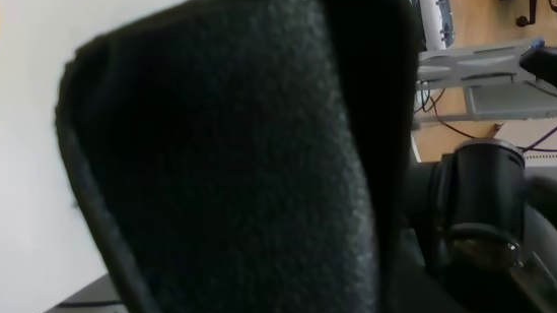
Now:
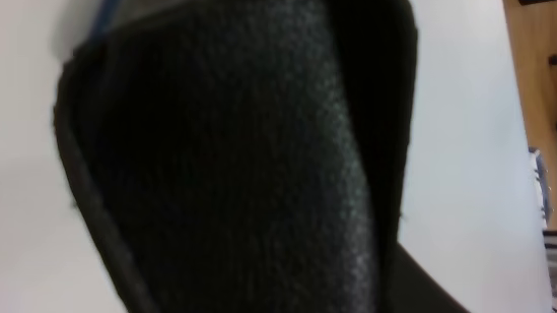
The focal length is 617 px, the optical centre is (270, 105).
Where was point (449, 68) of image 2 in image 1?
out of view
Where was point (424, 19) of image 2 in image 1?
out of view
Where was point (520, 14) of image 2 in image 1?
out of view
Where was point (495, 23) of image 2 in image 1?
out of view
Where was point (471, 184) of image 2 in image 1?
out of view
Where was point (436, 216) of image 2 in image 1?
out of view
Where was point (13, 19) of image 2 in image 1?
out of view
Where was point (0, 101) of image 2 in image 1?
out of view
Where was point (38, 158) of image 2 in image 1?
out of view
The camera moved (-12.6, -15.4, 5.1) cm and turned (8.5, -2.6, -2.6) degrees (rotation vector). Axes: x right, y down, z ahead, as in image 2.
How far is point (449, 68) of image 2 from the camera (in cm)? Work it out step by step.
Same point in image 1: out of view, so can't triangulate
Depth by eye: about 63.7 cm
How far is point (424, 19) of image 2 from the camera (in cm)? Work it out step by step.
Same point in image 1: out of view, so can't triangulate
Depth by eye: about 60.0 cm
